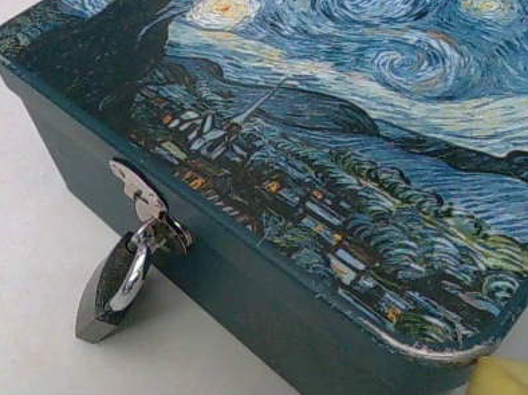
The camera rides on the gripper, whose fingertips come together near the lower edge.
**Can you confirm the jaws are lined up with the small dark grey padlock to within 0.6 inches?**
no

**Are the gripper fingertips closer than 4 inches to the lid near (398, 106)?**
yes

**What forward advance puts the fingertips level with the small dark grey padlock (inches)? Roughly is fine.**
About 2 inches, forward only.

